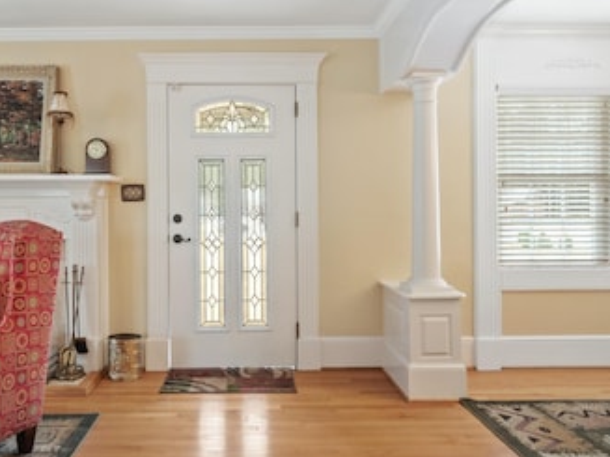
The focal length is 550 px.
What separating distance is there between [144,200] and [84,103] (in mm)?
875

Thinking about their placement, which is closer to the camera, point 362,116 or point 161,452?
point 161,452

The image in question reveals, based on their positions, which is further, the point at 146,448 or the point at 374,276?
the point at 374,276

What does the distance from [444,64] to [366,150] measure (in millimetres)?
921

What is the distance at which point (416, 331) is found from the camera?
367 cm

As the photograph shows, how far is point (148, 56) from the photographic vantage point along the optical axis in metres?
4.01

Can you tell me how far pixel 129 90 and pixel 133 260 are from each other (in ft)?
4.28

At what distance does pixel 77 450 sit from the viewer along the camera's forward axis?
267 cm

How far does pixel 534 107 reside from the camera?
4.51 meters

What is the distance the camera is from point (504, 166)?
4.50 m

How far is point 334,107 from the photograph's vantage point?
4.26 meters

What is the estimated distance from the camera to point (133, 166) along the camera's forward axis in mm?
4068

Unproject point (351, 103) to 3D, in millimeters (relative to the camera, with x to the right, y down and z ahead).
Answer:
(336, -962, 4272)

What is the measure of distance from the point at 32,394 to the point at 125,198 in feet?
6.03

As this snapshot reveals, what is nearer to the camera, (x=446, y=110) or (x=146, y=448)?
(x=146, y=448)

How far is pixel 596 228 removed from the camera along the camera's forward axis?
4.60m

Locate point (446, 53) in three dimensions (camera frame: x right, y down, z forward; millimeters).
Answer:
(845, -1076, 3478)

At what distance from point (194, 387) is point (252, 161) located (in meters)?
1.70

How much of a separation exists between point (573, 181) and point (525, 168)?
1.27ft

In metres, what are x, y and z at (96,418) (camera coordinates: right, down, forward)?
(-1.23, 1.11, 3.11)

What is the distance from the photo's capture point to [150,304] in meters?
4.09
